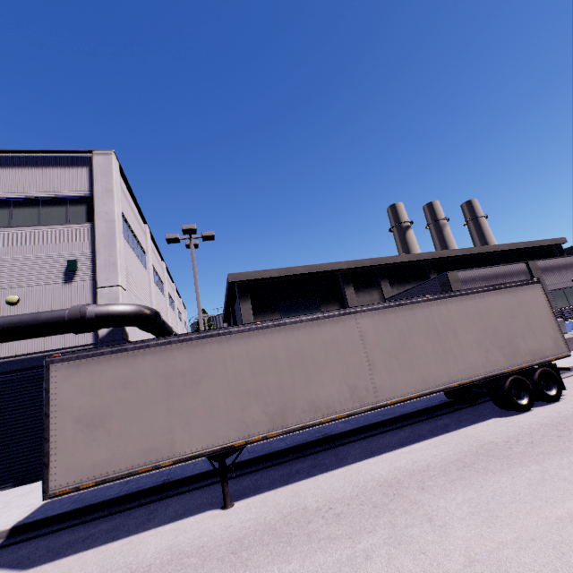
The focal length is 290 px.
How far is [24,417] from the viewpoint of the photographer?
38.0 ft

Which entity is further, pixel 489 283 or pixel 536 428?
pixel 489 283

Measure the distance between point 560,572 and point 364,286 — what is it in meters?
25.5

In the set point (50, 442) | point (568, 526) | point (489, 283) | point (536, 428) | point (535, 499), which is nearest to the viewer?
point (568, 526)

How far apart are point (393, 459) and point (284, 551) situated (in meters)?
3.86

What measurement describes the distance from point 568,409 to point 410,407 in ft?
14.8

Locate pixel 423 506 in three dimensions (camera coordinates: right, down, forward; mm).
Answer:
(2451, 3920, 5109)

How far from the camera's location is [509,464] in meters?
5.96

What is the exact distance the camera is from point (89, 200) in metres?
14.5

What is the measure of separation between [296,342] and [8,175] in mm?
16483

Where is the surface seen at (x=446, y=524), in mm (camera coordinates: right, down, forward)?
(2525, 3756, 4527)

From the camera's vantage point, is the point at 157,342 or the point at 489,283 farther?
the point at 489,283

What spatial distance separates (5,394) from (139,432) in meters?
9.80

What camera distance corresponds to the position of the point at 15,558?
6.16m

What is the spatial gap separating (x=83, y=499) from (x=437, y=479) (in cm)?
941

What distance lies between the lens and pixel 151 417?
6492 millimetres

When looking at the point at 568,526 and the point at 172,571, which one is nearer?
the point at 568,526

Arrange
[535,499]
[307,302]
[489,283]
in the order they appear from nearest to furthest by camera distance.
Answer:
1. [535,499]
2. [489,283]
3. [307,302]

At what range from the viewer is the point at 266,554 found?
4.66m

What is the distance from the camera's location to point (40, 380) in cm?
1206

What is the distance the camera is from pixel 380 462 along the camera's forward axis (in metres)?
7.32

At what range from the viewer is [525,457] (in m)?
6.08

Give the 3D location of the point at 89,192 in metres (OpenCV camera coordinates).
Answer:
(-9.97, -4.72, 14.47)
